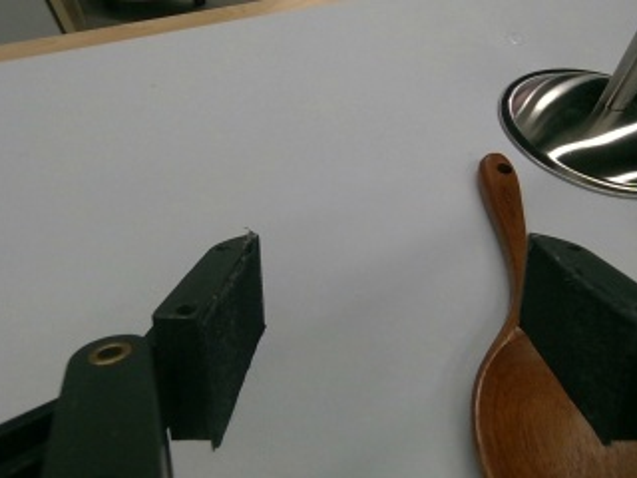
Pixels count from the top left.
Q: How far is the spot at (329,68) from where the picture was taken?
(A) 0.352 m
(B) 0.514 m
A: A
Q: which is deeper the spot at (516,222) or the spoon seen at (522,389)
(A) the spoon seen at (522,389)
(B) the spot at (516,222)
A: B
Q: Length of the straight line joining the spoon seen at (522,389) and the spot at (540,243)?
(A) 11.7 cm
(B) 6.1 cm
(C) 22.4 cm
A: A
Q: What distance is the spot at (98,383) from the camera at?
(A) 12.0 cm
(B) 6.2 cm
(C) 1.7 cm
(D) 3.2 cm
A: B
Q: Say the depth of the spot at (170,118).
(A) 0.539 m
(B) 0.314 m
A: B
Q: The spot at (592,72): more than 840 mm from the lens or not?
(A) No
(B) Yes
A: A
